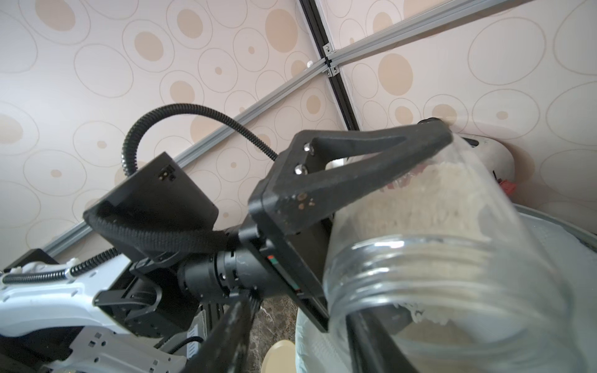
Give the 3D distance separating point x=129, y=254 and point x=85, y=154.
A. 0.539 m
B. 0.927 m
A.
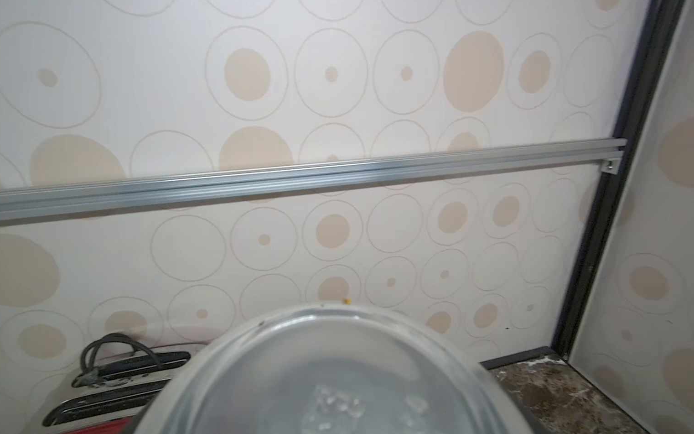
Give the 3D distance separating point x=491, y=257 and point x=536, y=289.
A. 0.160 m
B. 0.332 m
A.
